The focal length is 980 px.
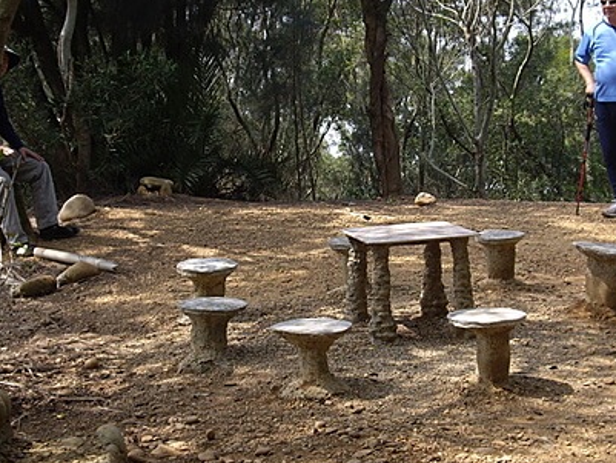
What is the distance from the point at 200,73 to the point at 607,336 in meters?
8.43

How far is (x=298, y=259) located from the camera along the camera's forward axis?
23.9 ft

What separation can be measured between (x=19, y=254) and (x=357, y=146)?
17570mm

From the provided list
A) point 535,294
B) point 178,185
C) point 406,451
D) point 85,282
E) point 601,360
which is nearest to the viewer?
point 406,451

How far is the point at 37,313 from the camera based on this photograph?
646cm

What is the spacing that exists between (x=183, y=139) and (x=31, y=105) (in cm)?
175

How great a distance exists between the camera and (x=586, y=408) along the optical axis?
4064 millimetres

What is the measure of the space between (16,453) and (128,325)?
2.33 meters

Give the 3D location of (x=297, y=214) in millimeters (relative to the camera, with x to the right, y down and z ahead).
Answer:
(-100, -158, 9174)

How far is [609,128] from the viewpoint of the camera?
7.77m

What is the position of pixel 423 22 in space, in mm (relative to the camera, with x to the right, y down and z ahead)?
(2795, -5066, 23697)

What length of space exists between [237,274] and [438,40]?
59.4ft

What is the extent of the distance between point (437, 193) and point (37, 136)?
15.4 metres

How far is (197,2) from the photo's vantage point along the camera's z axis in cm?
1329

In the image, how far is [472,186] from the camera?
23309mm

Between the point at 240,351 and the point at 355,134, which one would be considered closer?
the point at 240,351

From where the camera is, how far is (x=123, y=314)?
620 centimetres

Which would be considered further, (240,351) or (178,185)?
(178,185)

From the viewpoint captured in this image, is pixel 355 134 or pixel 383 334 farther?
pixel 355 134

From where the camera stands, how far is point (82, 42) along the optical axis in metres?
12.0

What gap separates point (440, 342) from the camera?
16.5ft

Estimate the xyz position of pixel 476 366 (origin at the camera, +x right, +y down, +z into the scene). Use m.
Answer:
(0.78, 0.62, 4.47)

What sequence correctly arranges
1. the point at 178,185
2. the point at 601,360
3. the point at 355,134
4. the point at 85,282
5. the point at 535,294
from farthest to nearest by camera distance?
the point at 355,134
the point at 178,185
the point at 85,282
the point at 535,294
the point at 601,360
